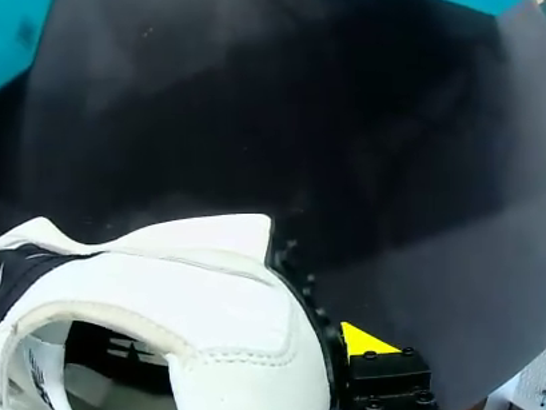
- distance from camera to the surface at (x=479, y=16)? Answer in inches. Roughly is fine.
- around 12 inches
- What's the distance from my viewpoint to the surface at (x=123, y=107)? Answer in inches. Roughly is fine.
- around 10 inches
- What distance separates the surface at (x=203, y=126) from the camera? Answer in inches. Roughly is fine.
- around 11 inches
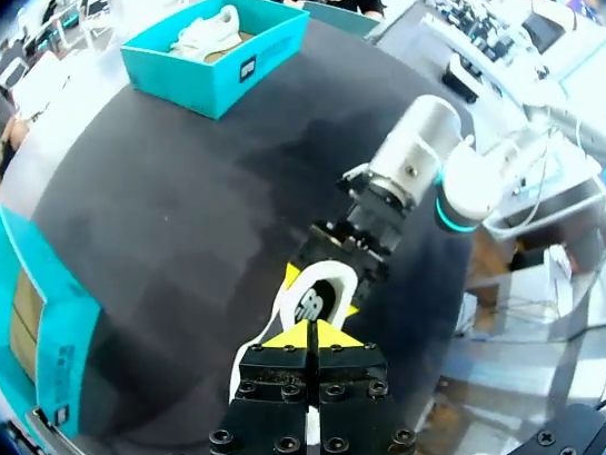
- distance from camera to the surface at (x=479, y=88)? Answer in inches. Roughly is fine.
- around 74 inches
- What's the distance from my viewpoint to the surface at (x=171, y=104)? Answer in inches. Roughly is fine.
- around 16 inches
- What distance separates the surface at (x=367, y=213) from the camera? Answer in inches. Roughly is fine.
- around 10 inches
